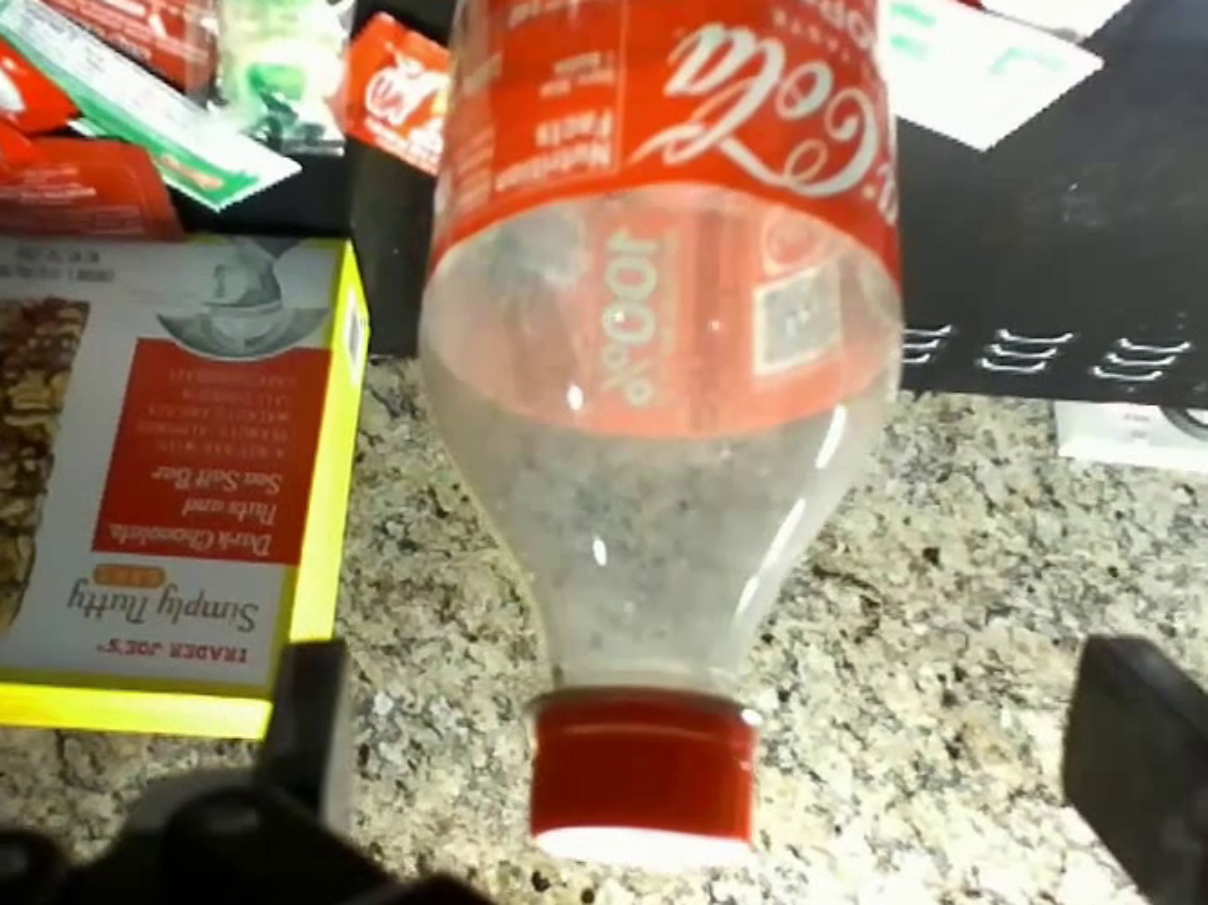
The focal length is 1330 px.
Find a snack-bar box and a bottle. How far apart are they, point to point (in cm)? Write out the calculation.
Snack-bar box: pixel (100, 551), depth ≈ 39.5 cm
Bottle: pixel (663, 285), depth ≈ 17.1 cm
Offset in the image plane ≈ 13.8 cm
Depth offset = 39.5 − 17.1 = 22.4 cm
Straight-line distance = √(offset in the image plane² + depth offset²) = √(13.8² + 22.4²) = 26.3 cm
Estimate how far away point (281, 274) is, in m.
0.430
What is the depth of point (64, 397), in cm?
41.6
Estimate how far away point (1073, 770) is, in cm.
16.0
